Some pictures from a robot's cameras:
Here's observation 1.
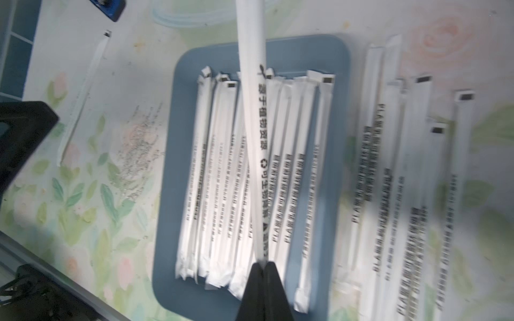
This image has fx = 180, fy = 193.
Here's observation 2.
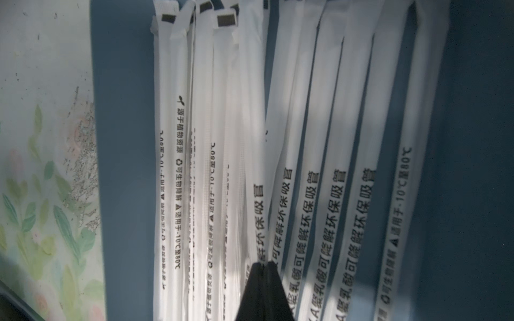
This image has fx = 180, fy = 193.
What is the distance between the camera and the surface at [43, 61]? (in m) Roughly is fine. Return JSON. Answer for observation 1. {"value_m": 0.36}
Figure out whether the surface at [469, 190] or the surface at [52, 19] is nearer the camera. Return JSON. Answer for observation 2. {"value": "surface at [469, 190]"}
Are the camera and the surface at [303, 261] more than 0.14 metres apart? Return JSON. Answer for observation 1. {"value": true}
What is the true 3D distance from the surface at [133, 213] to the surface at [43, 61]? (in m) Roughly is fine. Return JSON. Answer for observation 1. {"value_m": 0.37}
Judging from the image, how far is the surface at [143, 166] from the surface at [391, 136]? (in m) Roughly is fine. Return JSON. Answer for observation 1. {"value_m": 0.32}
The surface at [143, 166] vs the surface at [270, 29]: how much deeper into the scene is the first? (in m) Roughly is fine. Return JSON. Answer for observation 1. {"value_m": 0.05}
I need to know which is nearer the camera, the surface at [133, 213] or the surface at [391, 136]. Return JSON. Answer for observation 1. {"value": "surface at [391, 136]"}
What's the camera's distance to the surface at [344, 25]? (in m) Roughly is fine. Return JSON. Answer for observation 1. {"value_m": 0.20}
